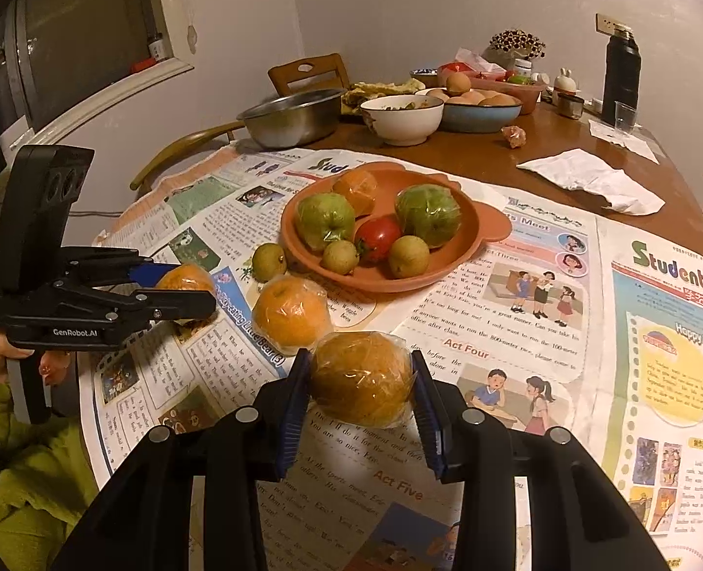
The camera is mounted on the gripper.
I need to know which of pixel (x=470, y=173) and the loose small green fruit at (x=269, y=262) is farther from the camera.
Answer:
pixel (x=470, y=173)
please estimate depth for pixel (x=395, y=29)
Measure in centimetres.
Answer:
89
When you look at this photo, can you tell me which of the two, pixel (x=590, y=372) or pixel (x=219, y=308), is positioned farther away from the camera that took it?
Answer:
pixel (x=219, y=308)
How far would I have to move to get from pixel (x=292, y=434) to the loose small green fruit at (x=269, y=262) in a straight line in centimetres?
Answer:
14
